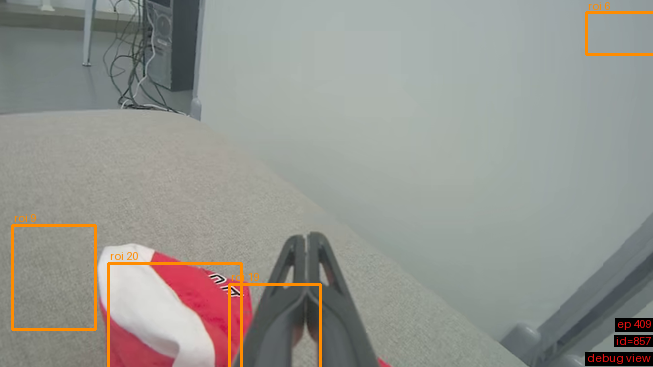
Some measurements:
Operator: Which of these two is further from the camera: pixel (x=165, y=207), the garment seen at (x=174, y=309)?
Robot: Pixel (x=165, y=207)
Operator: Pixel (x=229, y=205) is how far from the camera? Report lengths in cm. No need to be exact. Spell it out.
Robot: Thirty-four centimetres
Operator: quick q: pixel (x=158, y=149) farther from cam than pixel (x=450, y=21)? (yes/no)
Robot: No
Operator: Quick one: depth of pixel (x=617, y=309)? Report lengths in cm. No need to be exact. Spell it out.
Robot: Forty-six centimetres
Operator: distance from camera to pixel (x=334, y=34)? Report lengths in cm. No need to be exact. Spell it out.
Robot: Sixty-five centimetres
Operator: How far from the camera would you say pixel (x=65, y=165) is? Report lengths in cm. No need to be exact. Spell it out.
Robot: Thirty-two centimetres
